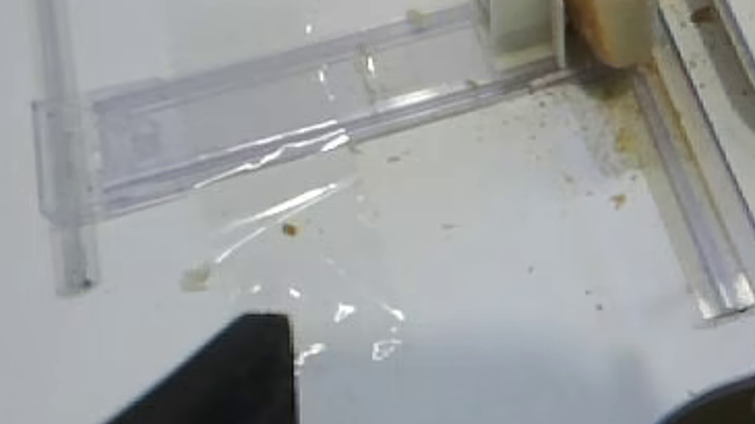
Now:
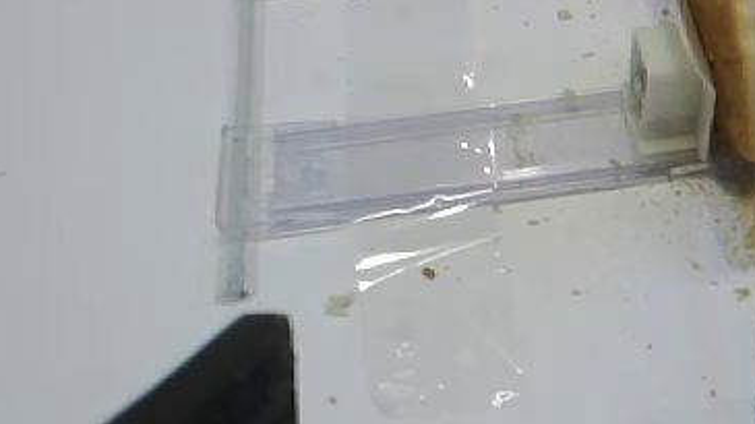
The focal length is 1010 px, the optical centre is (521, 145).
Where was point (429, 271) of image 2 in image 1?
[289, 228]
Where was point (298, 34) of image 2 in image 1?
out of view
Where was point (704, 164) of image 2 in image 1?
[564, 71]
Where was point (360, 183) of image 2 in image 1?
[200, 142]
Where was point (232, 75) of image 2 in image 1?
[36, 41]
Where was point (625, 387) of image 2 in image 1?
[510, 318]
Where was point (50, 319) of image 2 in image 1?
out of view
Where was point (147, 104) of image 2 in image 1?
out of view
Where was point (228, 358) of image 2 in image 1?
on the gripper
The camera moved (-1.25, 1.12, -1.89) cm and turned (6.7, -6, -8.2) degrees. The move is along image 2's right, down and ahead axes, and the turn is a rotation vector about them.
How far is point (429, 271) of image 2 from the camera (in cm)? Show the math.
Same point in image 1: (289, 228)
Lens distortion: small
Without the rotation = (289, 228) rotated by (-6.7, 6, 8.2) degrees = (378, 319)
Disparity in x = 378 - 429 = -51 px
Pixels from centre = 378 - 521 = -143 px
Depth = (focal length * move right - pixels from centre * move ahead) / disparity = (1010 * (-1.25) - (-143) * (-1.89)) / (-51) = (-1262.5 - 270.27) / (-51) = -1532.77 / (-51) = 30.1 cm
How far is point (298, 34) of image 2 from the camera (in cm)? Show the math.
Same point in image 1: out of view, so can't triangulate
Estimated depth ≈ 36.2 cm
